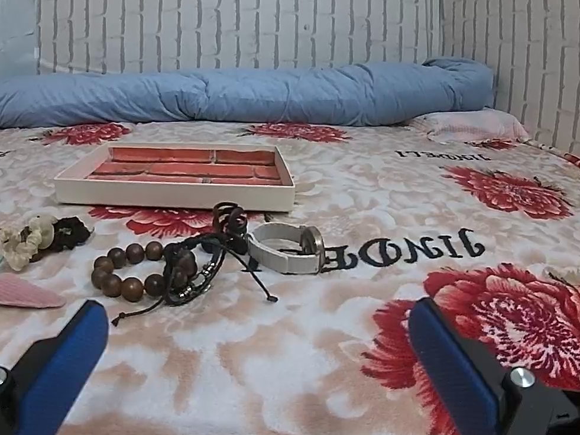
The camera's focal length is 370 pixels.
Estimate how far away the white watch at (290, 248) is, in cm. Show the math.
Physical size ~ 7.3 cm
Edge pixels: (248, 248), (324, 248)
Size in the image = 324 - 248 = 76 px
Depth = focal length * physical size / size in the image = 370 * 7.3 / 76 = 35.5 cm
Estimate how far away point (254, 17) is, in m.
1.39
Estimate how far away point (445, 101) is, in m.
1.05
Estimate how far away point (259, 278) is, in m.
0.32
